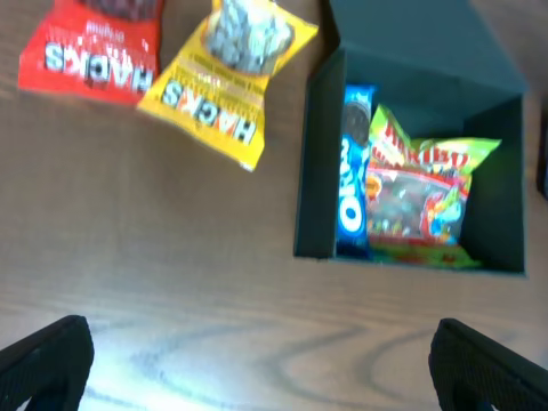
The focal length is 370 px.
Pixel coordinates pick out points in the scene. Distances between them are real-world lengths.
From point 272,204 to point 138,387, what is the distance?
0.201m

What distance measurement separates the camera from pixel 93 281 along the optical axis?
31.0 centimetres

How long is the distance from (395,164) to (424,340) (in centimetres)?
18.7

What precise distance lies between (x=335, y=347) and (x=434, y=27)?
338mm

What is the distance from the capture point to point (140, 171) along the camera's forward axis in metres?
0.332

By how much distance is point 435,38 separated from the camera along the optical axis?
37.1cm

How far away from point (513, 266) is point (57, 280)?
0.406m

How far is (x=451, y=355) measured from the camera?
0.285 ft

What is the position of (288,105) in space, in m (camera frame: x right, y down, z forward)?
(0.014, -0.102, 0.381)

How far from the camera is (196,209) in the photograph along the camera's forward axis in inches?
13.47

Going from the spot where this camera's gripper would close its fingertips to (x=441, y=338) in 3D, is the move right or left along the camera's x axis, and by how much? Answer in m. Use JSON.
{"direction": "right", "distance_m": 0.046}

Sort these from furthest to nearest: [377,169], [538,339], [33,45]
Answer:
[538,339], [377,169], [33,45]

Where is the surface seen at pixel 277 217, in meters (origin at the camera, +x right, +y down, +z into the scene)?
(0.004, 0.012, 0.364)

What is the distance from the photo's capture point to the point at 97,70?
0.311 m

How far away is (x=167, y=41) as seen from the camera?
35.2 centimetres

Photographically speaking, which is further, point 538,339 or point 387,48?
point 538,339

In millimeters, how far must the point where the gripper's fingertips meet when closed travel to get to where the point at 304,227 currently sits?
257

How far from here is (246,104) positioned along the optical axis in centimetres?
32.5

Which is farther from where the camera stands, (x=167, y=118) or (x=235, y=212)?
(x=235, y=212)

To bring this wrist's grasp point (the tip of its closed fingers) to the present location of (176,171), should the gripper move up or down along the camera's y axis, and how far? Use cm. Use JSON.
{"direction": "up", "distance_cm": 6.5}

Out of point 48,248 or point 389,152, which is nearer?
point 48,248

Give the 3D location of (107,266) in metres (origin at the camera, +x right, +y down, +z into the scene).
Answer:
(-0.144, 0.053, 0.314)

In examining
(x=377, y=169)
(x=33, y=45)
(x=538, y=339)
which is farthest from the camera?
(x=538, y=339)

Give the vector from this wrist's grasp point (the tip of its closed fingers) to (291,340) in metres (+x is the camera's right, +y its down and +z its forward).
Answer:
(0.022, 0.095, 0.259)

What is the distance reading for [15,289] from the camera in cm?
29.2

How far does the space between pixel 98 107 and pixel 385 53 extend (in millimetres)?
259

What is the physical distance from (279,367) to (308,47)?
0.326m
